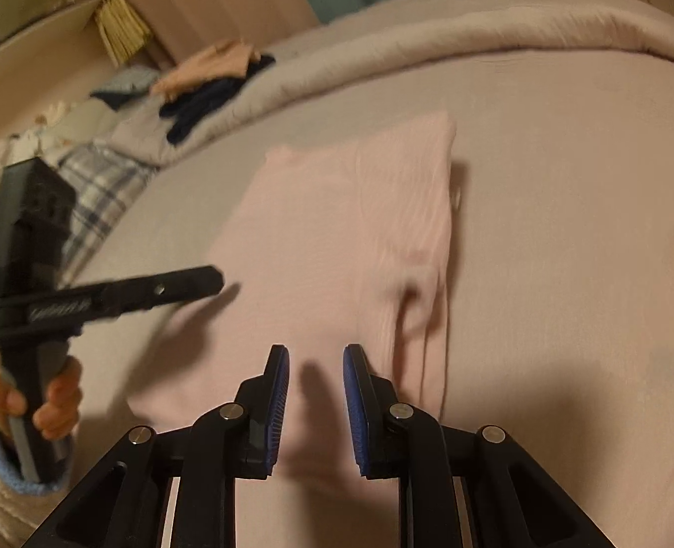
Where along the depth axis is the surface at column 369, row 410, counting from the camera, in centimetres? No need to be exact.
Close to 8 cm.
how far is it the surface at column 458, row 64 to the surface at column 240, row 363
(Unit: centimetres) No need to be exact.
Looks like 46 cm.
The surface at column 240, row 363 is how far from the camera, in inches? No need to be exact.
Around 6 in.
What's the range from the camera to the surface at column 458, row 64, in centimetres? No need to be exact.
Close to 34 cm.
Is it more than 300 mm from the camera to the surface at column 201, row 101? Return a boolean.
true
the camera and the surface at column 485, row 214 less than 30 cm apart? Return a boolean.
true
